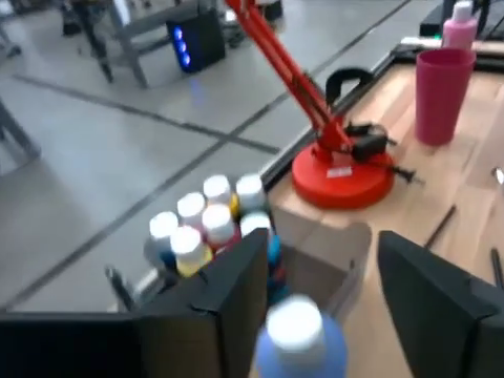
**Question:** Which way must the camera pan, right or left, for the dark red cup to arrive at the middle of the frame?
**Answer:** right

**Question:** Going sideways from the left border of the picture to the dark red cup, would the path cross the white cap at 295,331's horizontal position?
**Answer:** yes

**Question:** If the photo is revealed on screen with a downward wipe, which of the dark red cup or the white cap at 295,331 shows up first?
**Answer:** the dark red cup

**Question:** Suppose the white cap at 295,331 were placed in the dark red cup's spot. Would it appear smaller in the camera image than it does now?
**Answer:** yes

